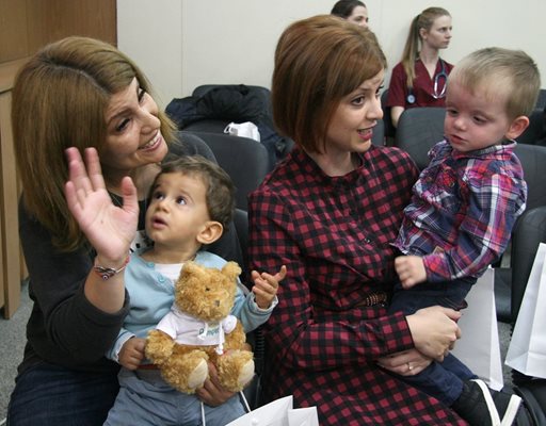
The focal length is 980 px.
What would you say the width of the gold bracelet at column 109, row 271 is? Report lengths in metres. 0.054 m, roughly.
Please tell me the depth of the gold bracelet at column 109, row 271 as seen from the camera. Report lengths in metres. Around 1.564 m.
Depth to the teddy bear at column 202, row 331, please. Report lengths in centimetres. The depth is 167.7 cm.
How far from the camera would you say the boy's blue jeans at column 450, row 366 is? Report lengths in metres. It's 1.859 m away.
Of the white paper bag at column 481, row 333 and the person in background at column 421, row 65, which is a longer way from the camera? The person in background is the farther one.
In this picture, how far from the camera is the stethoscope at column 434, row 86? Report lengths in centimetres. 419.4 cm.
